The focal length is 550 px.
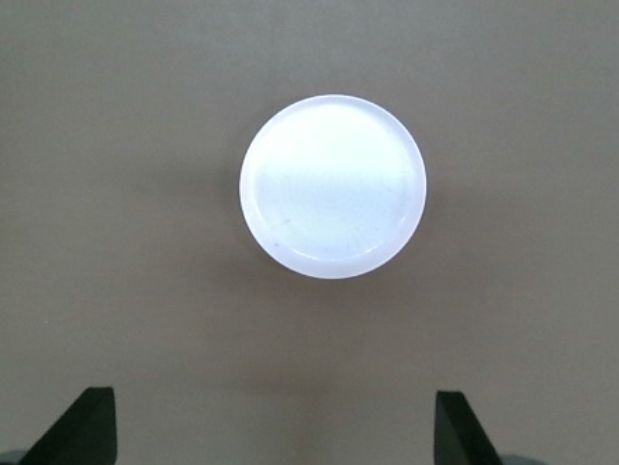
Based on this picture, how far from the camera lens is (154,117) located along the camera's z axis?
537 millimetres

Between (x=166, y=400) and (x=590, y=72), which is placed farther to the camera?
(x=166, y=400)

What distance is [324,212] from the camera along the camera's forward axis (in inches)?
21.75

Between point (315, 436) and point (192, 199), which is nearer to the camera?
point (192, 199)

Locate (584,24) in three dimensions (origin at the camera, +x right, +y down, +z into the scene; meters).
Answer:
(0.266, -0.201, 0.511)

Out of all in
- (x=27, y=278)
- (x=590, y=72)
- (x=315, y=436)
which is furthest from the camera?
(x=315, y=436)

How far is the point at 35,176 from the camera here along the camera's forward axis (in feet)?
1.811

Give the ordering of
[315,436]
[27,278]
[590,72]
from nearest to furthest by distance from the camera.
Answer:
1. [590,72]
2. [27,278]
3. [315,436]

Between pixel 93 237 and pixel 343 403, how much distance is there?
0.324 metres

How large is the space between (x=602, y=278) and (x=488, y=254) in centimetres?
12.6

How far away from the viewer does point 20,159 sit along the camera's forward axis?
0.548 m

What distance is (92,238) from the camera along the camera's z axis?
568 millimetres

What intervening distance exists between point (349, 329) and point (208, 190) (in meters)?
0.209

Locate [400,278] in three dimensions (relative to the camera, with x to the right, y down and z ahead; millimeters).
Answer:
(96, 48, 576)

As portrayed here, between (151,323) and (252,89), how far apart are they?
270 mm

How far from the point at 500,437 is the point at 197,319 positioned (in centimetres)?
36.4

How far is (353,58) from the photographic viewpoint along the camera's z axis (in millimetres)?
521

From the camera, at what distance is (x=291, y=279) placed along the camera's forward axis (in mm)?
578

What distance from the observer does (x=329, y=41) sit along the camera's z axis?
51.7 centimetres

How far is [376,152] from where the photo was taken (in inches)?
21.11

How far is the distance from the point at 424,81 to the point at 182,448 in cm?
48.0

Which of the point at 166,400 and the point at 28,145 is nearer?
the point at 28,145

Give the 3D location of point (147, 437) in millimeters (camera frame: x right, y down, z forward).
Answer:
(-183, 230, 625)
